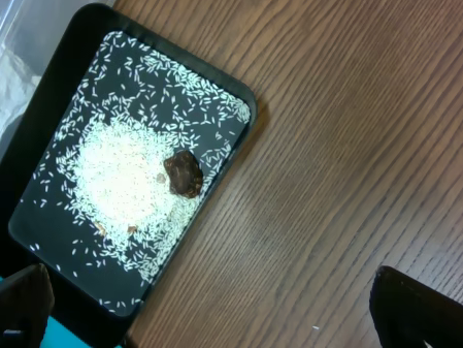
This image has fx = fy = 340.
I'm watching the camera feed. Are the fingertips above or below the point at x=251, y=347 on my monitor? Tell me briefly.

In the image, the fingertips are above the point at x=251, y=347.

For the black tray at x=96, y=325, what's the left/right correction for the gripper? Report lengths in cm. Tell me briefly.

Maybe 11.2 cm to the left.

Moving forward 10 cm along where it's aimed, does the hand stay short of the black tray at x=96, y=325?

yep

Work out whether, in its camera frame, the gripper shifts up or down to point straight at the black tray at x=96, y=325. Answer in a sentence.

Shift down, then it points at the black tray at x=96, y=325.

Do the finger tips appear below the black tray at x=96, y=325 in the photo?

Nope.

